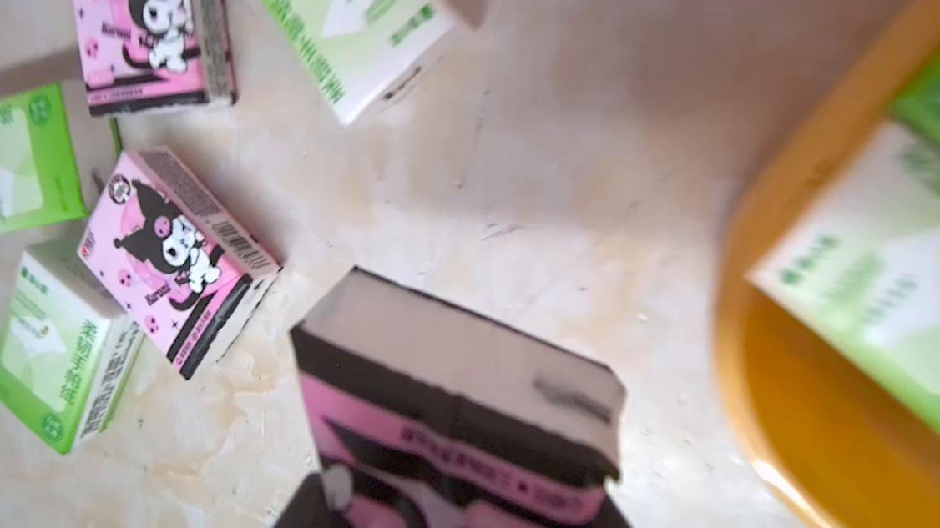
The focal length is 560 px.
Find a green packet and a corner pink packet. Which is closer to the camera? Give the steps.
Green packet: pixel (917, 274), depth ≈ 14.1 cm
Corner pink packet: pixel (172, 256), depth ≈ 21.8 cm
Depths: 14.1 < 21.8
Closer to the camera: green packet
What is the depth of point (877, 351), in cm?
14.5
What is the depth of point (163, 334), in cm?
22.5
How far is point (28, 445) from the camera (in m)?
0.293
